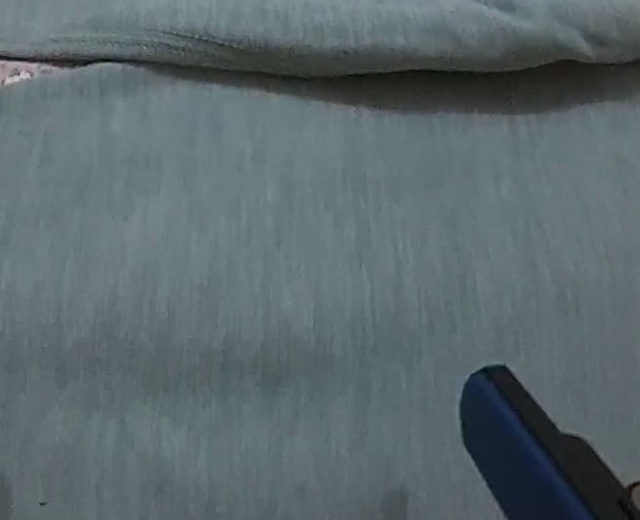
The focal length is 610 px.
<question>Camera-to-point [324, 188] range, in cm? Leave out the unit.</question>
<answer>18.0</answer>
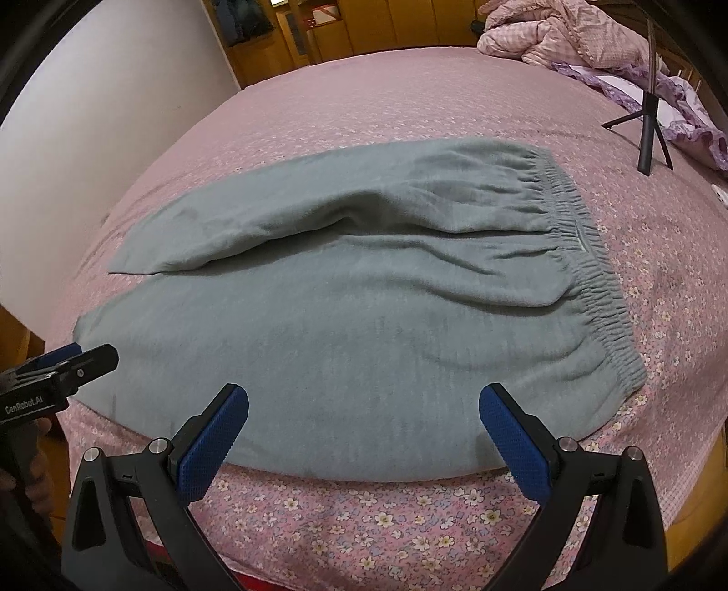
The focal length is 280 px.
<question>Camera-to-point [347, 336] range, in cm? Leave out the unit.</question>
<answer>18.5</answer>
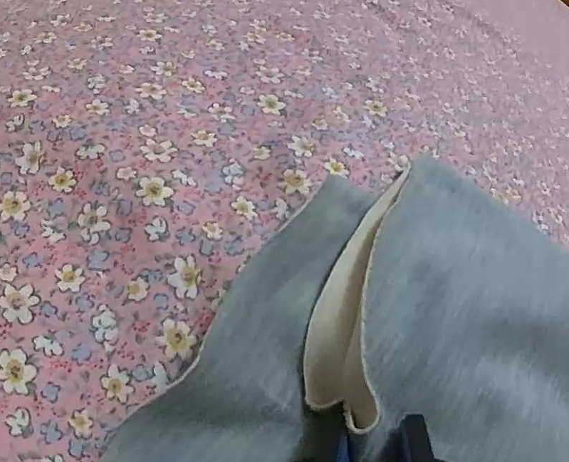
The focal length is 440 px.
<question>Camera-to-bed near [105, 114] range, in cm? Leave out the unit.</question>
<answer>15.3</answer>
